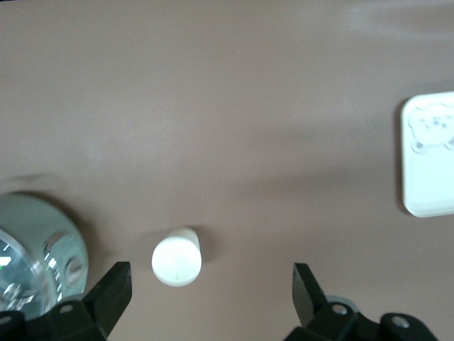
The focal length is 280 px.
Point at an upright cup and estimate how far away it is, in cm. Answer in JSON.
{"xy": [176, 258], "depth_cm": 43.0}
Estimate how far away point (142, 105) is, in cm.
47.9
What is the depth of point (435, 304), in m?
0.548
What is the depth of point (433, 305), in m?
0.548
